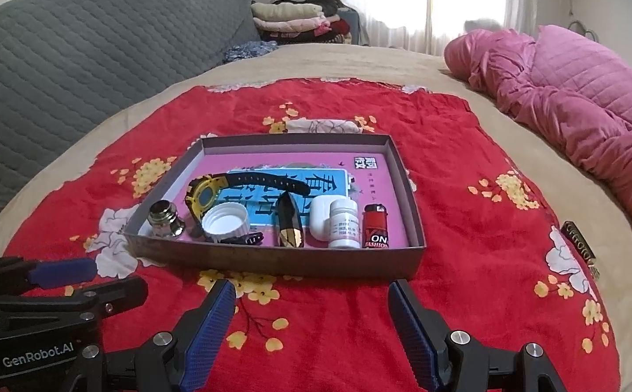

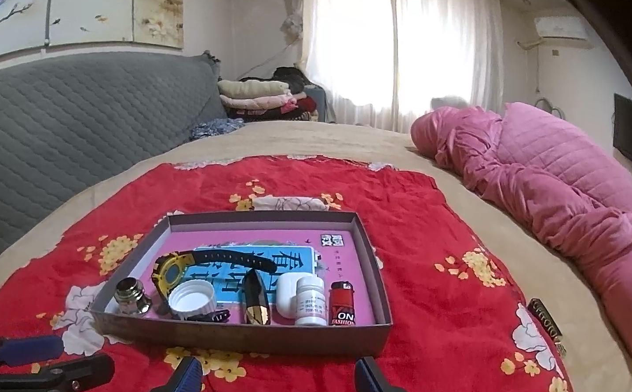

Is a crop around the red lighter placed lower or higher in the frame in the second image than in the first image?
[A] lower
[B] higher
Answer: A
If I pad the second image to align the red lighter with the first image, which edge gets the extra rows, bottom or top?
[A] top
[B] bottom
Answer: B
